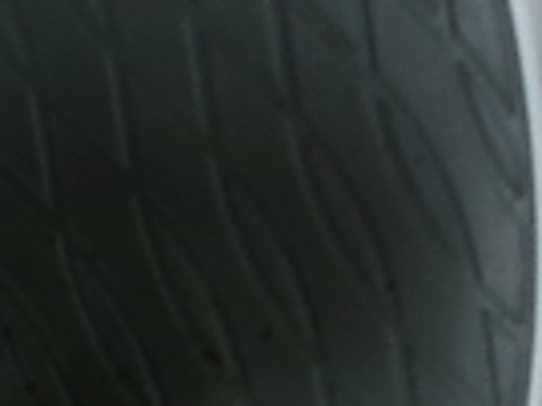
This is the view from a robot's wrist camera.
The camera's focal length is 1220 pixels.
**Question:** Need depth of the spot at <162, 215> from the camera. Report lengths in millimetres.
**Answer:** 142 millimetres

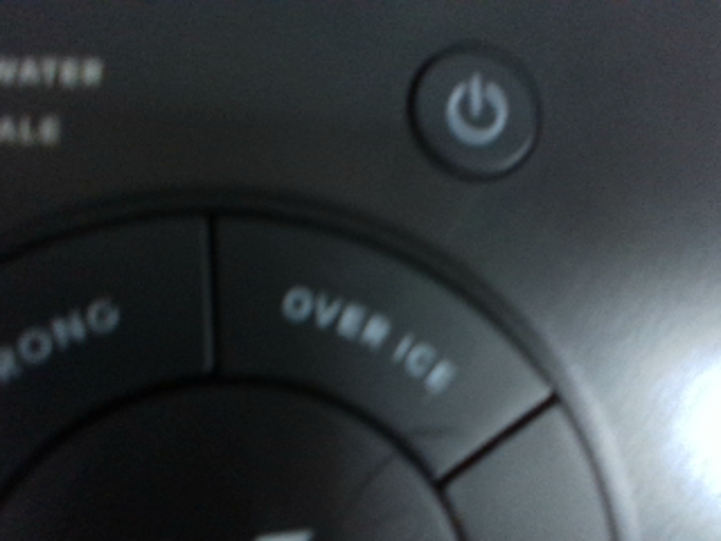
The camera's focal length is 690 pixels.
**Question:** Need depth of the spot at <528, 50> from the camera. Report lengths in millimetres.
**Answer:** 64 millimetres

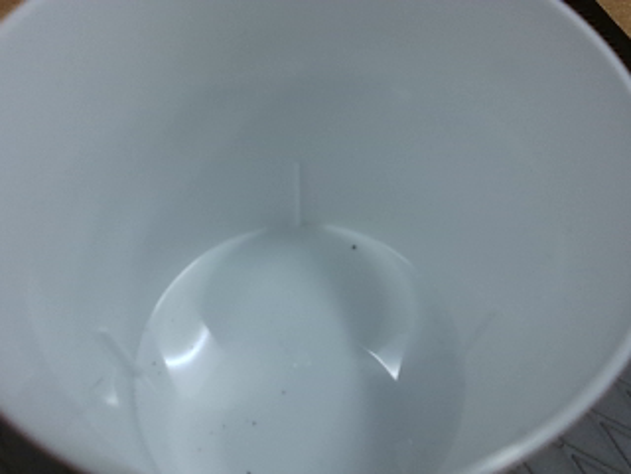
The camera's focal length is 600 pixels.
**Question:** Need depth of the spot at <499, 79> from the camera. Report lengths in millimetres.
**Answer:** 83 millimetres

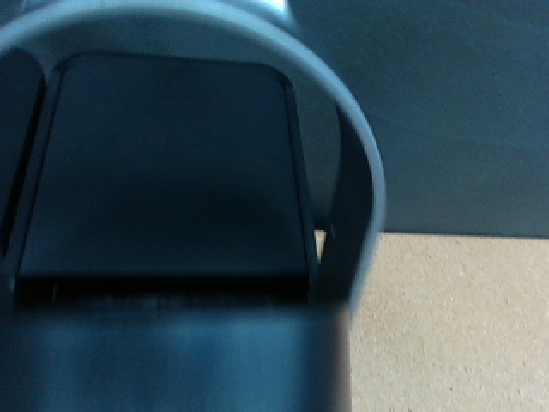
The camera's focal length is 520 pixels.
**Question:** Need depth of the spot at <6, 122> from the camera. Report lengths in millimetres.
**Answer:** 230 millimetres

